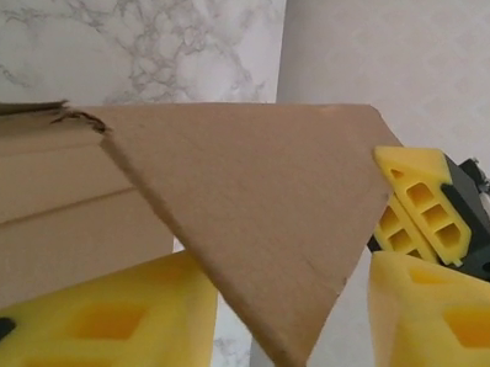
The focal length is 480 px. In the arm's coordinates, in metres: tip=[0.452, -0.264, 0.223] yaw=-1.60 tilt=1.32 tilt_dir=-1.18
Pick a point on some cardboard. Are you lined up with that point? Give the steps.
Cardboard: pixel (63, 196)
Going straight down, the gripper lands at: (295, 273)
Error right in the image ≈ 0.154 m, after correcting for the viewing angle (in raw pixels, the point is left of the landing spot)
Error up in the image ≈ -0.040 m, after correcting for the viewing angle (in raw pixels, the point is above the landing spot)
Image right, in the arm's axes = (cos(yaw), sin(yaw)) = (cos(-1.60), sin(-1.60)) = (-0.029, -1.000)
Image up, in the arm's axes = (-sin(yaw), cos(yaw)) = (1.000, -0.029)
Move = error right * image right + error up * image up = 0.154 * (-0.029, -1.000) + (-0.040) * (1.000, -0.029) = (-0.044, -0.153) m
Goal = tip + move = (0.452, -0.264) + (-0.044, -0.153) = (0.408, -0.417) m
Length of the move = sqrt((-0.044)^2 + (-0.153)^2) = 0.159 m
Lined up (within 0.02 m)? 0.159 >= 0.02, so no
